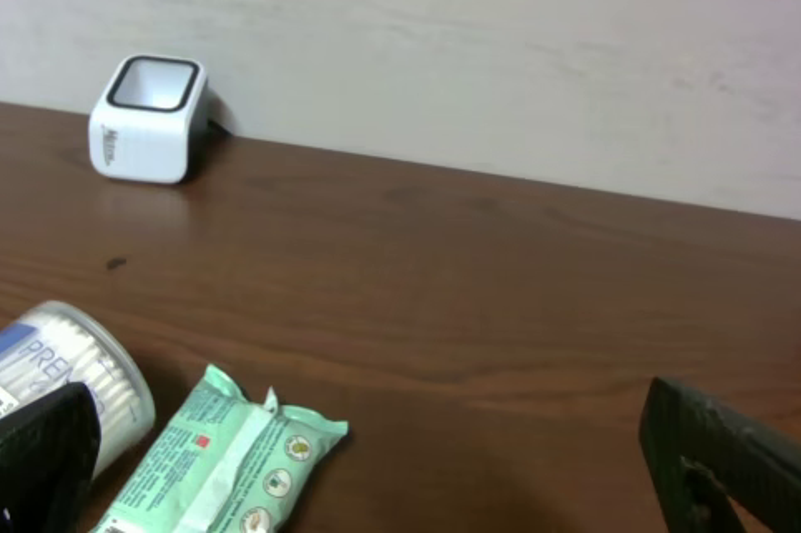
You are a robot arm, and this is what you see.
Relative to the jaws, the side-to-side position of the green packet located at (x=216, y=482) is 0.06 meters left.
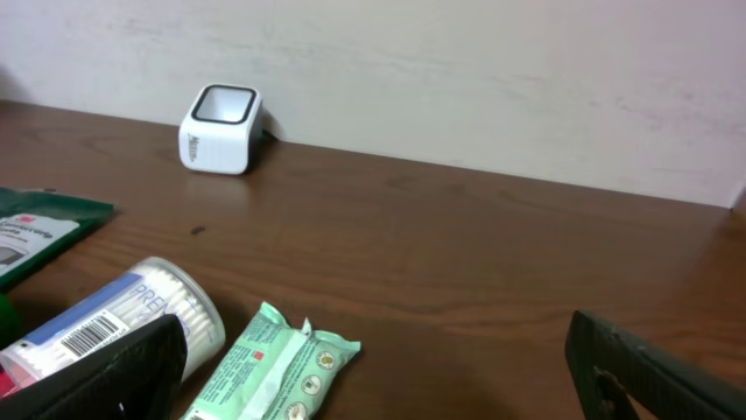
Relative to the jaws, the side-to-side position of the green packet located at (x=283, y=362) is 0.06 meters left.
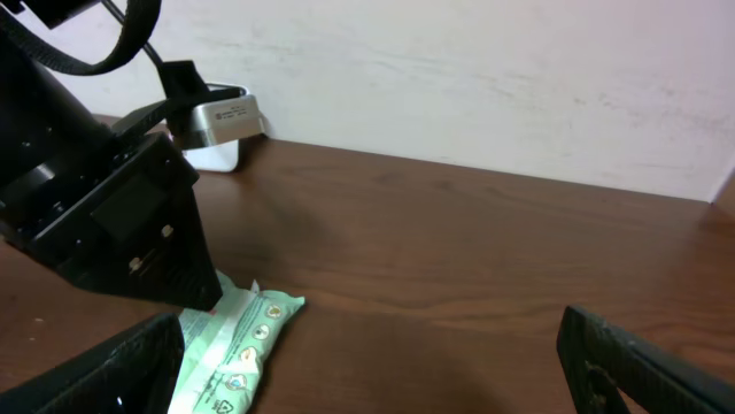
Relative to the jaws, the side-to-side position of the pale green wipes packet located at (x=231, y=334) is 0.09 meters left.
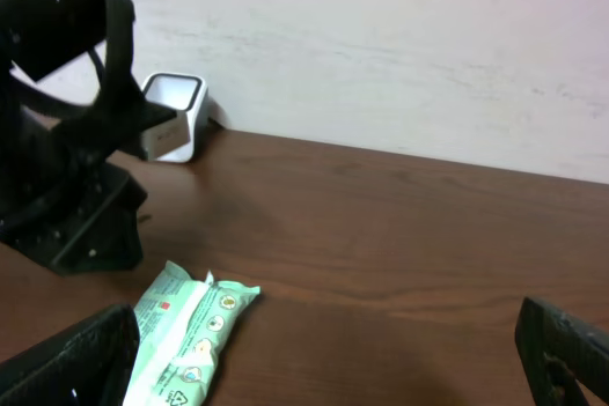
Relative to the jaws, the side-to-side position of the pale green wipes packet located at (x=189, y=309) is 0.09 meters left.
